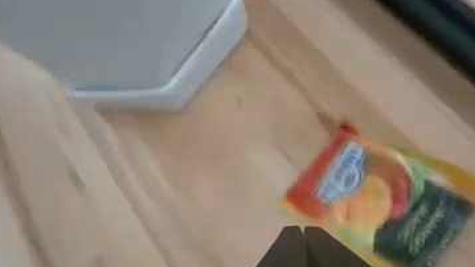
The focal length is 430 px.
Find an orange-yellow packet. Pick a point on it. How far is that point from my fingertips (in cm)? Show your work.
Where the fingertips would meet: pixel (304, 246), depth ≈ 10.9 cm
Orange-yellow packet: pixel (388, 196), depth ≈ 20.0 cm
Forward = object depth - fingertip depth = 20.0 - 10.9 = 9.1 cm
Right of the fingertips ≈ 4.8 cm
Down from the fingertips ≈ -0.8 cm
Total distance = √(forward² + right² + down²) = √(9.1² + 4.8² + (-0.8)²) = 10.3 cm
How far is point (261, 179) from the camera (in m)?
0.228
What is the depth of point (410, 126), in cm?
21.3
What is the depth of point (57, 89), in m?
0.288
